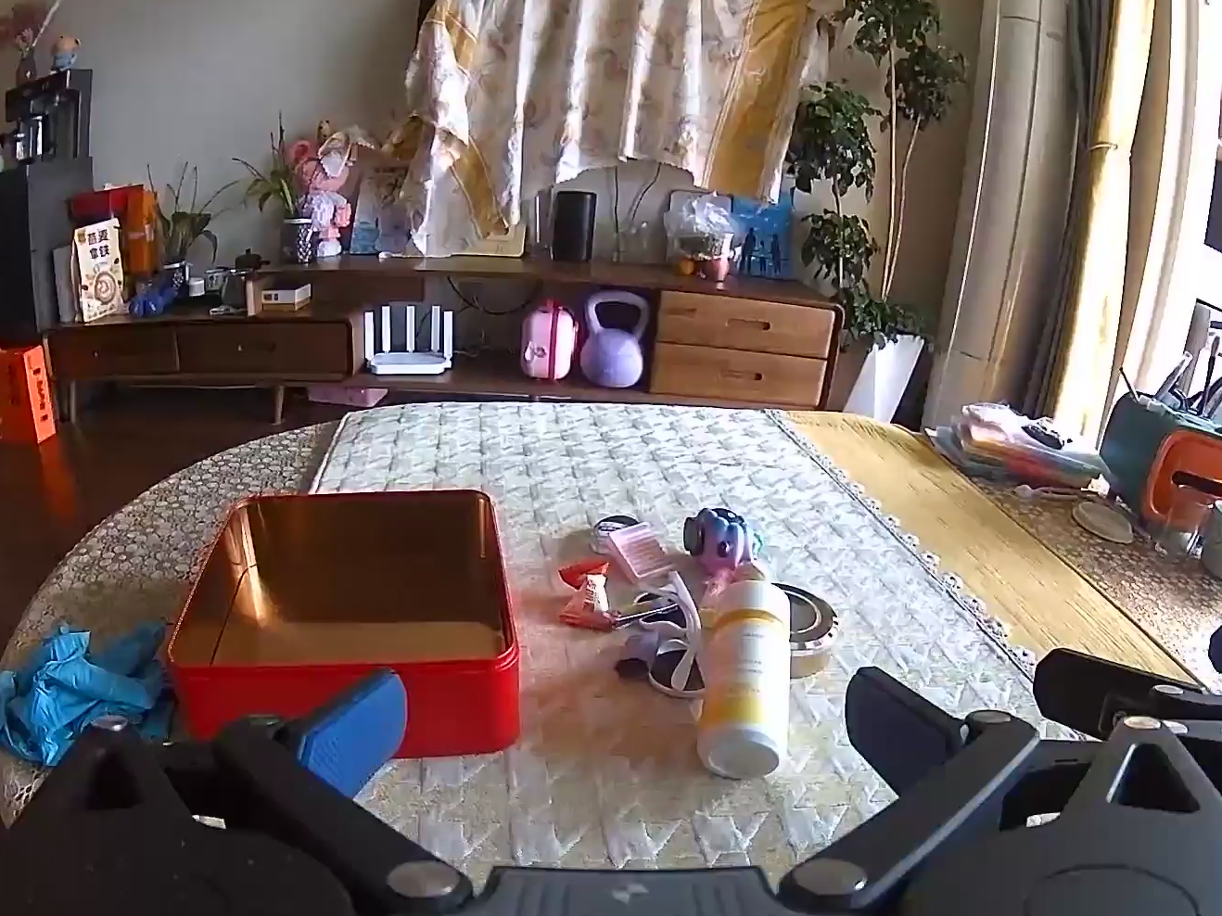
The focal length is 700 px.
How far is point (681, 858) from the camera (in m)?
0.29
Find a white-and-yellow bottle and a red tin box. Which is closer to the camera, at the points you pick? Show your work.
White-and-yellow bottle: pixel (744, 654), depth ≈ 34.9 cm
Red tin box: pixel (317, 591), depth ≈ 43.3 cm
Depths: 34.9 < 43.3
Closer to the camera: white-and-yellow bottle
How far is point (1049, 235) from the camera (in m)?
1.62
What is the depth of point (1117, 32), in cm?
116.3
